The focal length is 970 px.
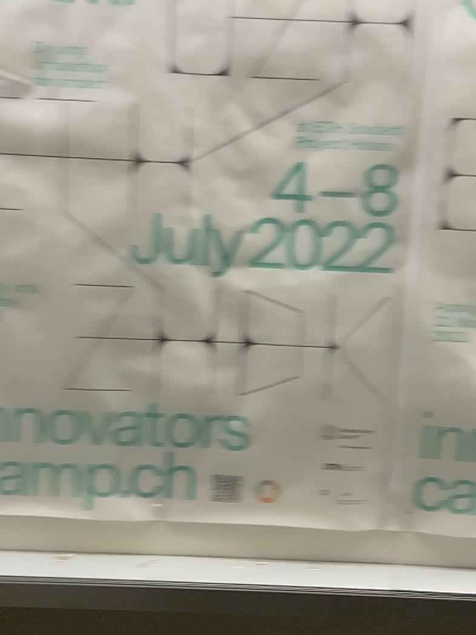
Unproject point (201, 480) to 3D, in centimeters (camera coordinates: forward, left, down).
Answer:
(190, 7, 32)

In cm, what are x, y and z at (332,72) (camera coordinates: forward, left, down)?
(177, -17, -45)

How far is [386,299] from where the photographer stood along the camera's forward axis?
184 cm

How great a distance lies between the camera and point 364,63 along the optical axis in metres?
1.77

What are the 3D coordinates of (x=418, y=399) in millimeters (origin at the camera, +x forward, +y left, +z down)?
(1865, -348, 157)

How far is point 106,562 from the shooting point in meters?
1.89

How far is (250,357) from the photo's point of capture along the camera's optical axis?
1858 mm

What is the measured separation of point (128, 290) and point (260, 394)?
322 mm

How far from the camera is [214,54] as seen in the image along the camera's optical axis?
1.76 metres

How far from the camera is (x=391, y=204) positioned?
181cm

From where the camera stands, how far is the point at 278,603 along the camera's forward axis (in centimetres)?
184

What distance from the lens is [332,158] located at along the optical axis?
180 centimetres

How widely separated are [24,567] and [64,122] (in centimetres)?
85

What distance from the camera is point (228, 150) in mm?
1792
